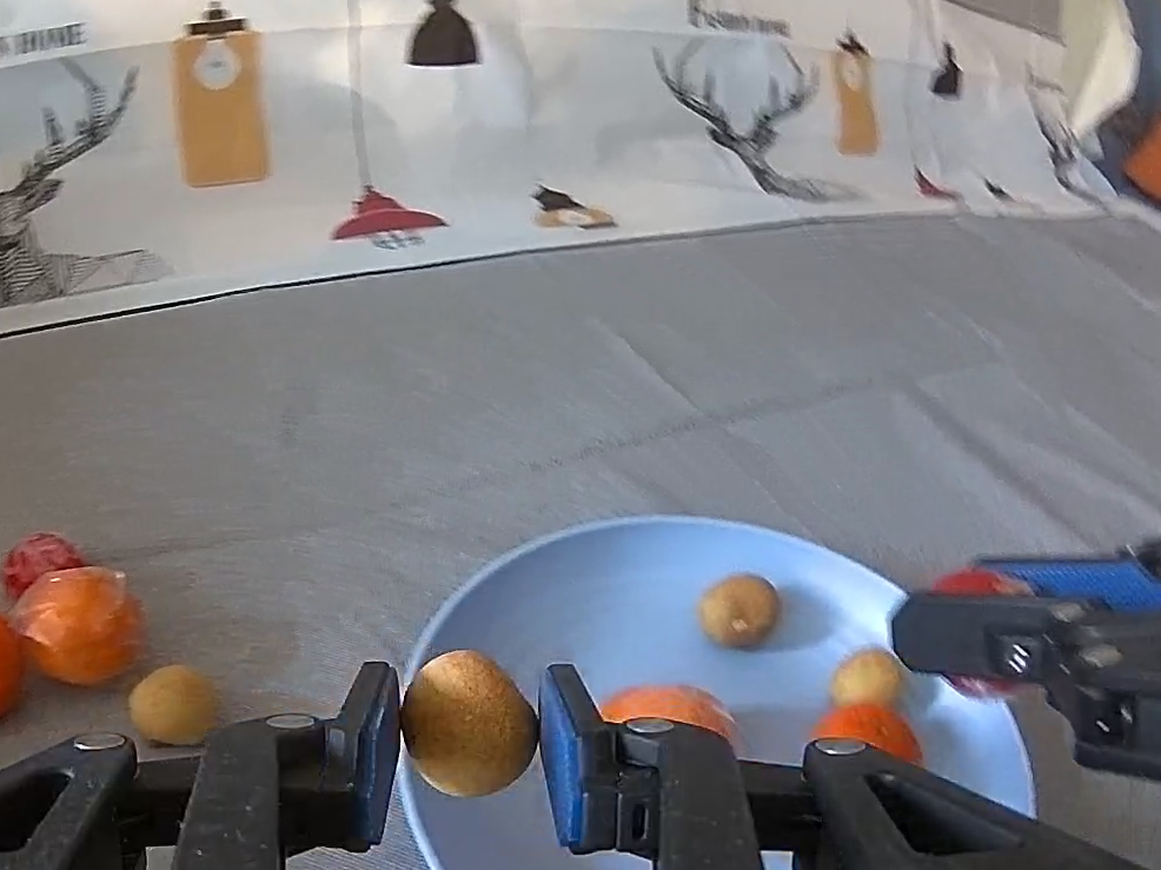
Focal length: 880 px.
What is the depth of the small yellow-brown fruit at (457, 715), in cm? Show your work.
Physical size ≈ 2.4 cm
Endpoints: (421, 667), (509, 784)
Size in pixels = √((509 - 421)² + (784 - 667)²) = 146 px
Depth = focal length · physical size / size in pixels = 880 · 2.4 / 146 = 14.5 cm
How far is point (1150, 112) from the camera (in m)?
1.03
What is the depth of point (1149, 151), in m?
1.04
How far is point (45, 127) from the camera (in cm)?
50.0
